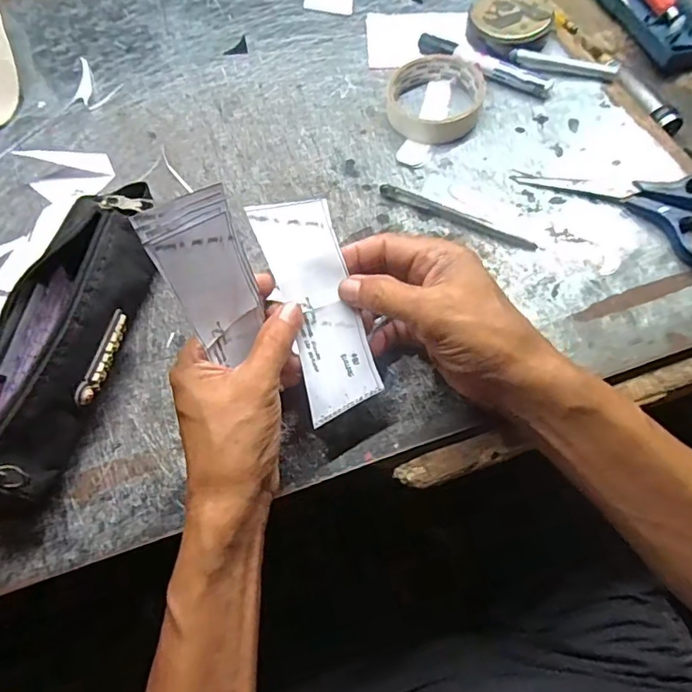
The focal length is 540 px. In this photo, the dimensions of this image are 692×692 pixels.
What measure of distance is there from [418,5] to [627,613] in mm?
606

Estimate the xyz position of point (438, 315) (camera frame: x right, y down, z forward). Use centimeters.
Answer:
(5.0, -1.7, 29.8)

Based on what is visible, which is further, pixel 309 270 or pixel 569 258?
pixel 569 258

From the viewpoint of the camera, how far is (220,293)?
304mm

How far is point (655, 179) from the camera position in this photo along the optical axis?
431 mm

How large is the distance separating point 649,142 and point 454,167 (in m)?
0.159

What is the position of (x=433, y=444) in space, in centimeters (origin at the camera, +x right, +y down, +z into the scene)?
(5.8, 6.5, 36.5)

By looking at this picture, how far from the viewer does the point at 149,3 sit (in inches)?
22.40

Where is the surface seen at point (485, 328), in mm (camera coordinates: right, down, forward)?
(76, -9, 298)

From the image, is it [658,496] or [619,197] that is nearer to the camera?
[658,496]

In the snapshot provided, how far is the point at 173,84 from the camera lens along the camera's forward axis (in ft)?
1.686

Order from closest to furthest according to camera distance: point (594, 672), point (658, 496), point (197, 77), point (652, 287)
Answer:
point (658, 496)
point (652, 287)
point (594, 672)
point (197, 77)

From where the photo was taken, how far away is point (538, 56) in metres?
0.493

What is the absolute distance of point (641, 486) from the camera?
306 millimetres

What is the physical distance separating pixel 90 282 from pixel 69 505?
0.149 metres

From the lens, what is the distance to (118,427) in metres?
0.375

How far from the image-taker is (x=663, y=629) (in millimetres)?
458

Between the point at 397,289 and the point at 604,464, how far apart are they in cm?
15.0

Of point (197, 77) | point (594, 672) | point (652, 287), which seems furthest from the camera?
point (197, 77)

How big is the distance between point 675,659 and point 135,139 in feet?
2.069

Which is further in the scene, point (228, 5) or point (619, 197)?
point (228, 5)

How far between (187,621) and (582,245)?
36.6 centimetres

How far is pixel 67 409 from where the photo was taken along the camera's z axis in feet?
1.113
